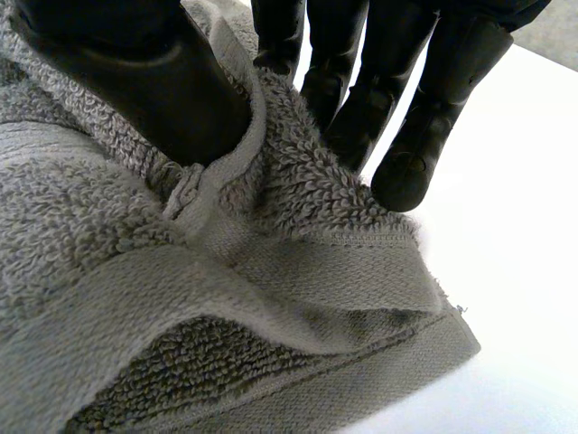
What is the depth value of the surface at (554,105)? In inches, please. 16.6
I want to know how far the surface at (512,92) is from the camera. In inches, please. 16.8
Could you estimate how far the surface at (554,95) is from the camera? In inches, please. 17.4
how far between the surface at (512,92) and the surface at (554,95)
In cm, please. 6.4
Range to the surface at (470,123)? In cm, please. 36.4
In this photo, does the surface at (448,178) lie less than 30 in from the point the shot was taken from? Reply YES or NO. YES
